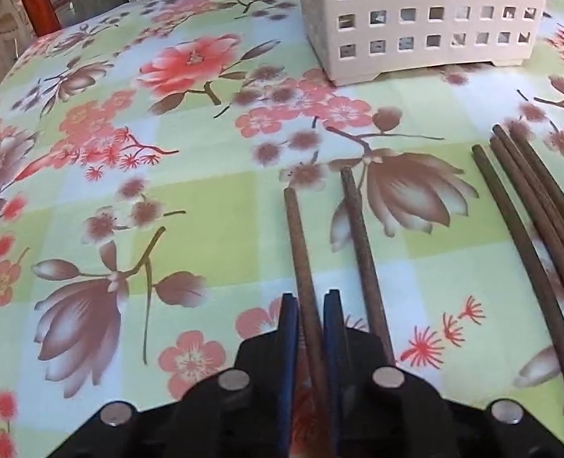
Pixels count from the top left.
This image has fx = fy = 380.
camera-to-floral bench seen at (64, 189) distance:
19.3cm
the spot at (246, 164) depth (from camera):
18.1cm
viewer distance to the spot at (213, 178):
17.9cm
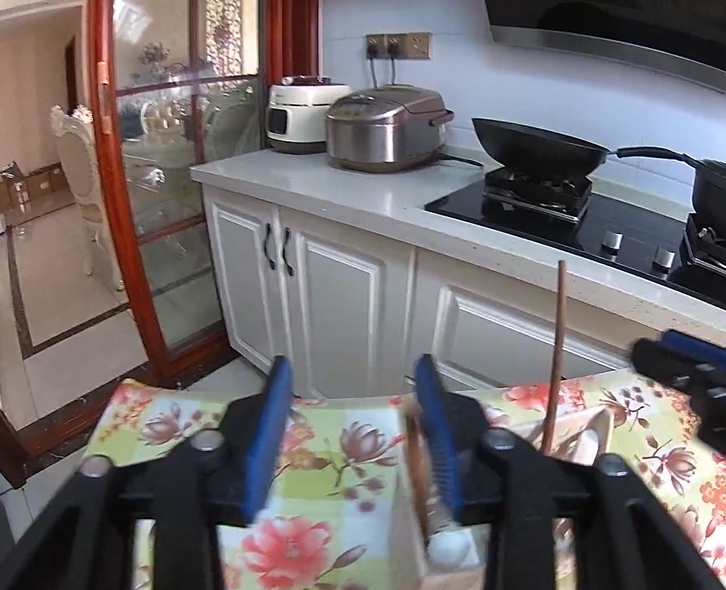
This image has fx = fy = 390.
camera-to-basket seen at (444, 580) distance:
14.5cm
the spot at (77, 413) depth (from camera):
119.4cm
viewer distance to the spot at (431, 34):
101.8cm
